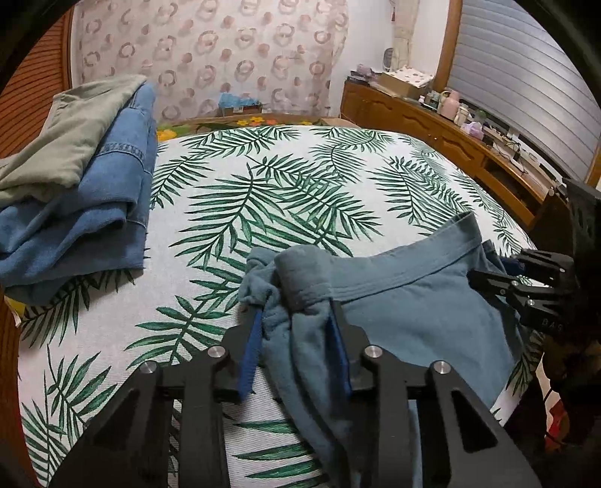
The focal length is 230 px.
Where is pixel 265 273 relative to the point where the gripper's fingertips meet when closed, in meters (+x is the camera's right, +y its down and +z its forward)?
(-0.017, -0.023, 0.004)

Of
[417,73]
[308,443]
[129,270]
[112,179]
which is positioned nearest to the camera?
[308,443]

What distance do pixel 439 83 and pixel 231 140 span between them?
6.611 ft

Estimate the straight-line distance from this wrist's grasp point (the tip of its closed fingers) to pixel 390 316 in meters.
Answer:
0.060

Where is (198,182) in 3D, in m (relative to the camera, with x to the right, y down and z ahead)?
(-0.099, -0.072, 0.218)

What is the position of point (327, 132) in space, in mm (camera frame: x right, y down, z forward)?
(55, -199, 348)

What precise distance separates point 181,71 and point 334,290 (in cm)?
202.5

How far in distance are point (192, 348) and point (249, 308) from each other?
0.041 metres

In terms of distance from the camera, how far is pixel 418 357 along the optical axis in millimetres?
114

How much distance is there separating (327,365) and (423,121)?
170.9 centimetres

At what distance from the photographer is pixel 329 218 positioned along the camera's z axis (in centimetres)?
20.1

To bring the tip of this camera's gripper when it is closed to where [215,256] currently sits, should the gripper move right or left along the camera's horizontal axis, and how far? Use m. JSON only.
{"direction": "left", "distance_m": 0.056}

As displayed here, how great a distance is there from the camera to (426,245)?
6.91 inches

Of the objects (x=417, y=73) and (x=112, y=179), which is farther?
(x=417, y=73)

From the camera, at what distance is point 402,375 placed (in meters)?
0.062

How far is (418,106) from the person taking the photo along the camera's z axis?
1309mm

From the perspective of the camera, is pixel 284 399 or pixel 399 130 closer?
pixel 284 399

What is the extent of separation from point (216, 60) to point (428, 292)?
2050mm

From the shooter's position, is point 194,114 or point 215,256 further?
point 194,114

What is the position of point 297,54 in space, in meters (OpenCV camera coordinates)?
(0.021, -1.679, 1.446)

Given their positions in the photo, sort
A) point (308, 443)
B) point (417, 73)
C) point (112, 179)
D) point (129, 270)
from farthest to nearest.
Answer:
point (417, 73), point (129, 270), point (112, 179), point (308, 443)

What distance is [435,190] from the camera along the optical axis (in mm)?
278

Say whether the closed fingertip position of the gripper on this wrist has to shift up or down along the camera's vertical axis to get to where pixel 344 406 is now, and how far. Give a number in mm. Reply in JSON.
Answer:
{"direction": "down", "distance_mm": 38}

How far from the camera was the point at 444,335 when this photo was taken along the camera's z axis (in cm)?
12.0

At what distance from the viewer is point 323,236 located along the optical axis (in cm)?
18.4

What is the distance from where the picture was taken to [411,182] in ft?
0.898

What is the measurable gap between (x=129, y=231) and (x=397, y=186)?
0.931 feet
